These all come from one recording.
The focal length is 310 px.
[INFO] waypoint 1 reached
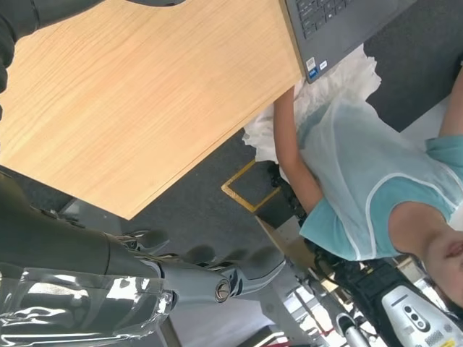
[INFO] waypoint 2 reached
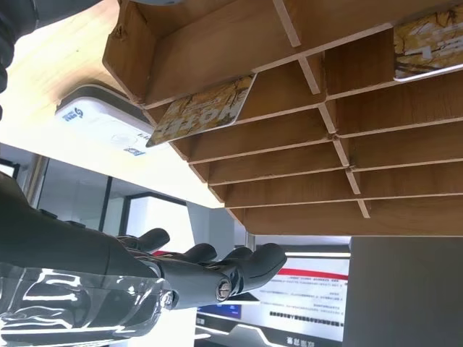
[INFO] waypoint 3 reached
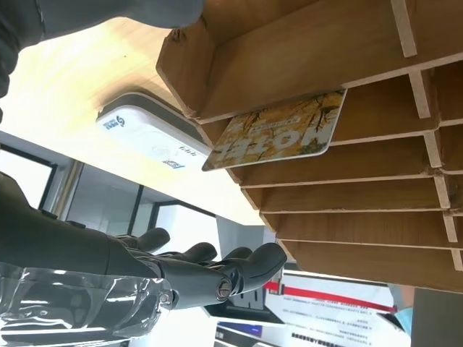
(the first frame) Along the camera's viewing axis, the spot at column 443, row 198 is 28.6in out.
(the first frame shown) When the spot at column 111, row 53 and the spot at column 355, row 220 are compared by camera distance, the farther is the spot at column 355, row 220.
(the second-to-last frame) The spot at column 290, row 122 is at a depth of 7.2in.
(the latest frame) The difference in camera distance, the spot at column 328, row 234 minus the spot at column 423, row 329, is -2.3in.
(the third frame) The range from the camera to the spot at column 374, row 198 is 6.6in.
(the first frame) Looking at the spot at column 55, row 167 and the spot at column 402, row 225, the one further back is the spot at column 402, row 225.
